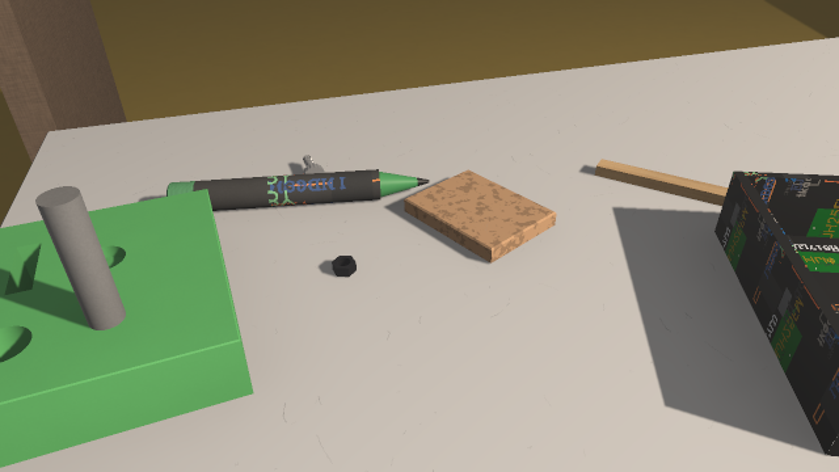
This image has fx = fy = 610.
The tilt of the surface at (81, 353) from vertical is 90 degrees.
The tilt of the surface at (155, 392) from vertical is 0 degrees.
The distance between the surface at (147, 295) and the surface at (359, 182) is 0.127 meters.
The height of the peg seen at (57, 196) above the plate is 0.050 meters.
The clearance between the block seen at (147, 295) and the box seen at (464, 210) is 0.093 meters.
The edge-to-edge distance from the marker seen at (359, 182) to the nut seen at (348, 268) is 0.050 meters.
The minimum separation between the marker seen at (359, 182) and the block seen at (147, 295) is 0.017 meters.
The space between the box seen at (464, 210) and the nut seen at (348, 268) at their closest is 0.047 meters.
